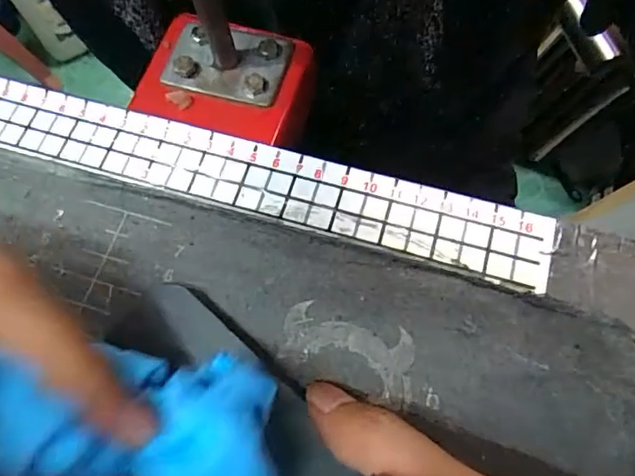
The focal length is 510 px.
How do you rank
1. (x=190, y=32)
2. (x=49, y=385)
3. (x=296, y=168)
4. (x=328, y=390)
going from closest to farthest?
(x=49, y=385) < (x=328, y=390) < (x=296, y=168) < (x=190, y=32)

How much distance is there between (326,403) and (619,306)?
110mm

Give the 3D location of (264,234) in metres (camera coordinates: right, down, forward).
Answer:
(-0.021, -0.001, 0.200)

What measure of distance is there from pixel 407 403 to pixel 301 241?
0.229ft

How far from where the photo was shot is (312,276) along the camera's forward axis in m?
0.193

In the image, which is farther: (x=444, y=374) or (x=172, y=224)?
(x=172, y=224)

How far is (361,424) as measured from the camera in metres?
0.155

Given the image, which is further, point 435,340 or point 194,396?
point 435,340

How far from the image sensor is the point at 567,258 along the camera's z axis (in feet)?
0.628

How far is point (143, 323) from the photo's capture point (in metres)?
0.189

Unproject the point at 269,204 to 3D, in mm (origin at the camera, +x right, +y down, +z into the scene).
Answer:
(-19, -14, 205)

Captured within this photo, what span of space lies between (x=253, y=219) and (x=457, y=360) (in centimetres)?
9.2

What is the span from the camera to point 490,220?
0.649 feet

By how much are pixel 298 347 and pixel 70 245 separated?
9.9 centimetres

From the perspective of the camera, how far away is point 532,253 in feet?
0.634

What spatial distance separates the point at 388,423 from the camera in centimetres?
15.2

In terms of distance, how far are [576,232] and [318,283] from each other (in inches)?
3.92

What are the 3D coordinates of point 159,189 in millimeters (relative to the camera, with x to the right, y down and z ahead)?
(-65, -20, 209)

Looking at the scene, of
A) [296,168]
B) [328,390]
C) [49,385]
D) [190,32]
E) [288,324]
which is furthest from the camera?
[190,32]

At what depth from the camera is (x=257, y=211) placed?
20.4 cm

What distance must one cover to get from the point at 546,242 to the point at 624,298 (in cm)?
3.2

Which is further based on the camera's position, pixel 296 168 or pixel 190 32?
pixel 190 32

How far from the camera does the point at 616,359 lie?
17.7cm
